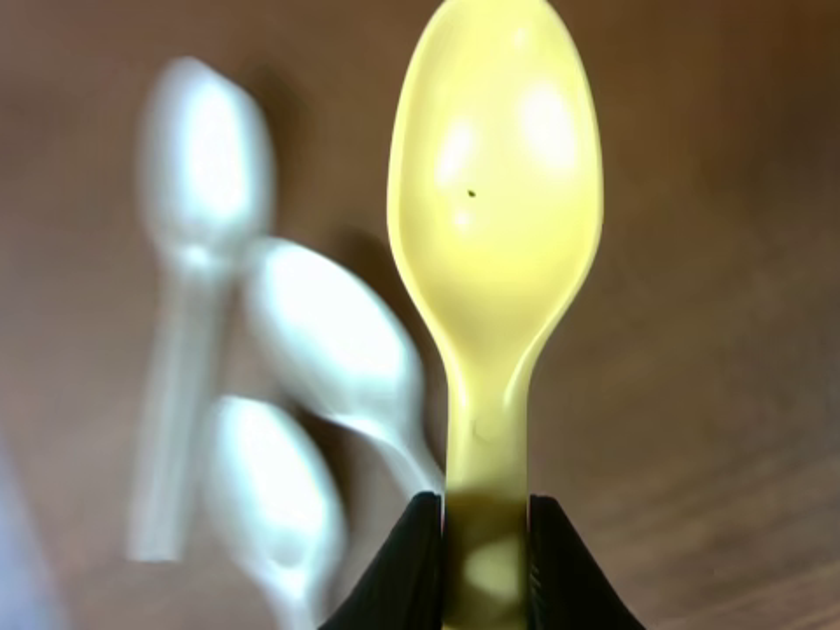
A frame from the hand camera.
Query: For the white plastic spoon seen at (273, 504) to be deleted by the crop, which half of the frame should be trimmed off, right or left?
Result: left
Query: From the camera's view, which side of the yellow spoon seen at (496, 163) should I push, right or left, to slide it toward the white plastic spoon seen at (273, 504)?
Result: right
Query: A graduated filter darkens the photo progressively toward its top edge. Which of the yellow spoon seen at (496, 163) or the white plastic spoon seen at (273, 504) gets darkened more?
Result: the yellow spoon
